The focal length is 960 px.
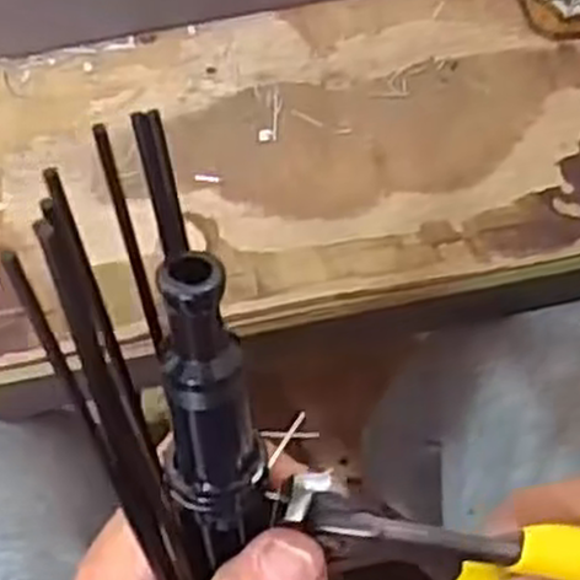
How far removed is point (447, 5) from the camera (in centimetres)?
47.2

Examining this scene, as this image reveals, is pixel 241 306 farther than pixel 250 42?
No

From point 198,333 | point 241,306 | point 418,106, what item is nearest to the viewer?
point 198,333

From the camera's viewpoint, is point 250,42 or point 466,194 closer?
point 466,194

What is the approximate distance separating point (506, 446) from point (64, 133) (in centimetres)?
24.6

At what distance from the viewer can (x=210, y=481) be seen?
0.225 m

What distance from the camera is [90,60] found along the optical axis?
45.7 cm

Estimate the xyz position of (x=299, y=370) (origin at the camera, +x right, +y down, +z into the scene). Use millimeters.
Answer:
(11, 90, 1067)

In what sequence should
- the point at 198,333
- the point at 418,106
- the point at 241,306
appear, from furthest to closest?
the point at 418,106 → the point at 241,306 → the point at 198,333

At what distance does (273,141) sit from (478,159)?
9.2 centimetres

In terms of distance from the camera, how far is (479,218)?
16.33 inches

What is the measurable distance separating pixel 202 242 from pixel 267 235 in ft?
0.092

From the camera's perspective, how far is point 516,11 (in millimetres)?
466

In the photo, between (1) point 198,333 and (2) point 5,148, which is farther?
(2) point 5,148

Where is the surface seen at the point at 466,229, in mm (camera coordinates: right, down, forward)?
(76, -26, 413)

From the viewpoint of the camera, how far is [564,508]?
9.55 inches

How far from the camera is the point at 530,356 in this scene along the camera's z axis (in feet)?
1.439

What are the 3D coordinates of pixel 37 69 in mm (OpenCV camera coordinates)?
(-114, -99, 454)

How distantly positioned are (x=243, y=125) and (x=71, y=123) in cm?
7.6

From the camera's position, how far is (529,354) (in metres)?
0.439

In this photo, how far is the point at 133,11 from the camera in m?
0.464

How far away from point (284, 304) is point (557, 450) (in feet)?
0.469
